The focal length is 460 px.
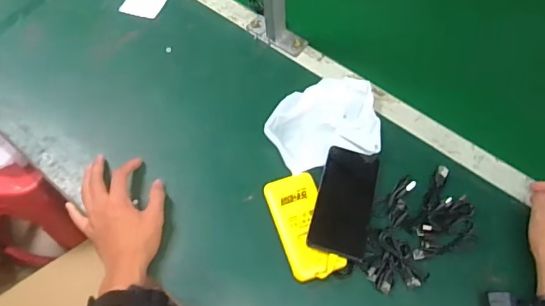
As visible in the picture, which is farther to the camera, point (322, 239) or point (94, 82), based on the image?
point (94, 82)

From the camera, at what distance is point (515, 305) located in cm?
51.0

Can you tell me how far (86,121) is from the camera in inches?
27.26

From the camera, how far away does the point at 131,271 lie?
545 millimetres

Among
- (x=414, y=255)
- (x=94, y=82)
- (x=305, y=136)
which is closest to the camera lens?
(x=414, y=255)

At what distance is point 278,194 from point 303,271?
107 millimetres

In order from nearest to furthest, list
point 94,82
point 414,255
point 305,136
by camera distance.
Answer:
point 414,255
point 305,136
point 94,82

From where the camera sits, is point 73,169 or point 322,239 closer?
point 322,239

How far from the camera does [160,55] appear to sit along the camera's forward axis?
75.3 centimetres

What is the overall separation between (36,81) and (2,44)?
0.383 ft

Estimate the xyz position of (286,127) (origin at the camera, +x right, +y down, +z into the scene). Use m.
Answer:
(0.020, -0.036, 0.645)

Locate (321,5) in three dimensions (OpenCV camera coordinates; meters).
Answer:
(0.124, -0.376, 1.170)

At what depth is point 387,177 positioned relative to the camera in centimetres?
62.3

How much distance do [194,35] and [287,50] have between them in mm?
161

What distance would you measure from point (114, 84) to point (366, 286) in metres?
0.49

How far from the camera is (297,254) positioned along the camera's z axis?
570mm

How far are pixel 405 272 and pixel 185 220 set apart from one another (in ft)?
0.95

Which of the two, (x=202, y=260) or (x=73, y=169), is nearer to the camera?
(x=202, y=260)

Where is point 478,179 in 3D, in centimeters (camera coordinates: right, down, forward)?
(27.6, 3.6, 61.4)

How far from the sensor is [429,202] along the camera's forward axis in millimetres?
598

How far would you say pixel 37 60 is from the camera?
0.75 meters

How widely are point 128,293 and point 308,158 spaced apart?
0.28 m

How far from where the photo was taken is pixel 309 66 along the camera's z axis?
736 mm
